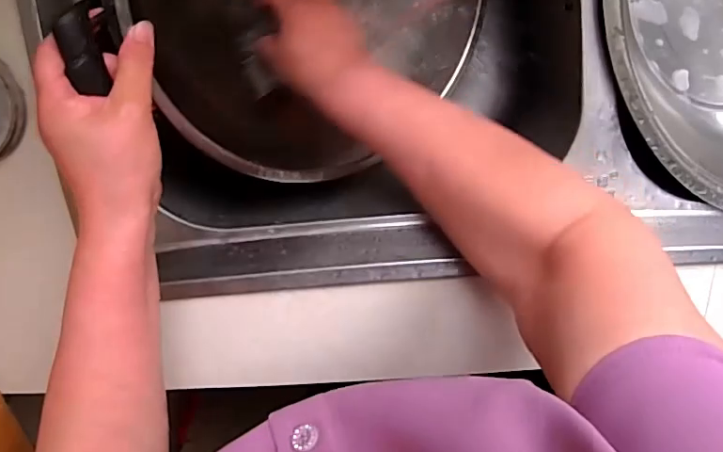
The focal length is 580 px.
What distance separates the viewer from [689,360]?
199 mm

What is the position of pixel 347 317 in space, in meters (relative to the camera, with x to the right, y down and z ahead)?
(-0.010, 0.068, 0.430)

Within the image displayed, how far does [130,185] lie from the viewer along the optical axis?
0.29m

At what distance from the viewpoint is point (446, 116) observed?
0.36 metres

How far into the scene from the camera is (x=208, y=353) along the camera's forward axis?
17.54 inches

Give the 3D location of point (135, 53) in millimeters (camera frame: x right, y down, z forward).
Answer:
(-124, -101, 297)

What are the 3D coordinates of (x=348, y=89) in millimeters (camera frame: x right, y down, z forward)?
(-8, -98, 403)

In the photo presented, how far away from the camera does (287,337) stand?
43.5cm

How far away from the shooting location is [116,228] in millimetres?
296

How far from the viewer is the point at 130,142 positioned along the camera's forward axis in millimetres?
290

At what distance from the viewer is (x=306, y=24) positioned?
1.398 feet

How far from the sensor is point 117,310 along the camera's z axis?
0.30 m
